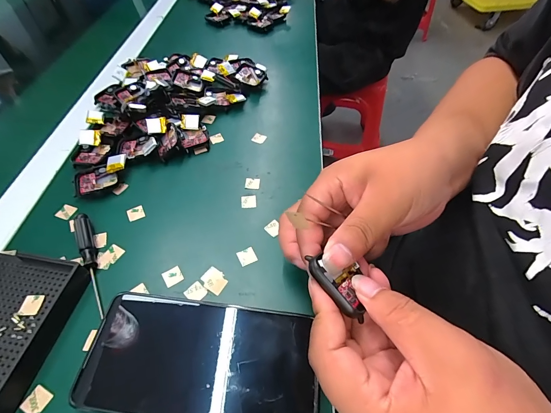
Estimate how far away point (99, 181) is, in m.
0.311
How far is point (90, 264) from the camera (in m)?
0.254
